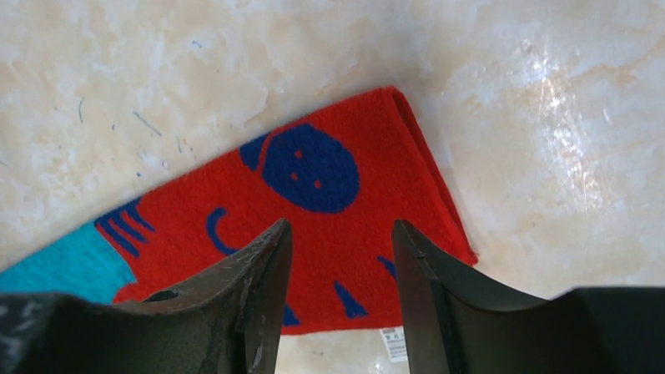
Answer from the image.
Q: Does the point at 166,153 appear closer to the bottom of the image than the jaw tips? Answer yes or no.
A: No.
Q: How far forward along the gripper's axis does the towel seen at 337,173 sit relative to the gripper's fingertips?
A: 4.8 centimeters more.
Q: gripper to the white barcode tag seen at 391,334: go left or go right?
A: I'd say right.
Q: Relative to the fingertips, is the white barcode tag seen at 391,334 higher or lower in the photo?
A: The white barcode tag seen at 391,334 is lower in the photo.
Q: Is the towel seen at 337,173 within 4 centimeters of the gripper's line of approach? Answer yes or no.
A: yes
